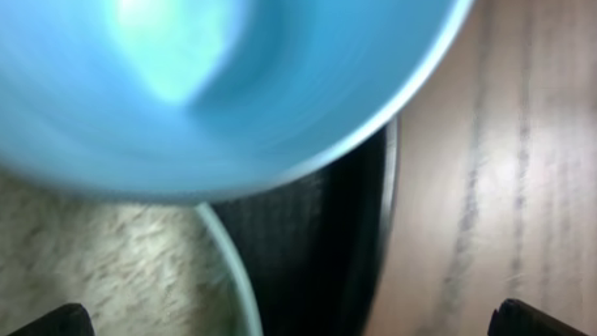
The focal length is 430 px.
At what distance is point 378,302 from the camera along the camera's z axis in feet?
0.46

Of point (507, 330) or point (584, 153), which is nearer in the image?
point (507, 330)

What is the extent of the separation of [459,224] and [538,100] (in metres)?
0.05

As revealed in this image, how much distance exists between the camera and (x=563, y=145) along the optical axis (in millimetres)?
139

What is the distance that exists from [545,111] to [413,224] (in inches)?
2.21

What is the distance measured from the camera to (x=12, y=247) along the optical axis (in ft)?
0.40

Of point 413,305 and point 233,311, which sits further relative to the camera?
point 413,305

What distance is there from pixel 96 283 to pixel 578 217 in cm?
15.2

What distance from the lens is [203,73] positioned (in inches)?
5.01

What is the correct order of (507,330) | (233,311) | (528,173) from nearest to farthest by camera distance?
(507,330), (233,311), (528,173)

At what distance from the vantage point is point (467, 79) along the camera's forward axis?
0.14 meters

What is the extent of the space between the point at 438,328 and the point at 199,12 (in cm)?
12.6

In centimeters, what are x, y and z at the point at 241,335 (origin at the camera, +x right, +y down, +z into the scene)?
(-1.6, 4.6, 11.6)

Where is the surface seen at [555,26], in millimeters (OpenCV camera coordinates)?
(83, -45, 137)

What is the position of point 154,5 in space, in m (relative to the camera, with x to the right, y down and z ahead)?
(-0.043, -0.048, 0.126)

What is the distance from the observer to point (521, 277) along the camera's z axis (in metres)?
0.14

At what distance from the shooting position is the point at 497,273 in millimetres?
140

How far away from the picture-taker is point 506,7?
13.7cm

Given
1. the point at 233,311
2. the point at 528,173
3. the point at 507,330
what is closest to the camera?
the point at 507,330

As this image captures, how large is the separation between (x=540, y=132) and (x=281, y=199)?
0.285 feet

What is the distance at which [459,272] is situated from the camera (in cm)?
13.9

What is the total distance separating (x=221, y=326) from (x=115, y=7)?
0.316 ft
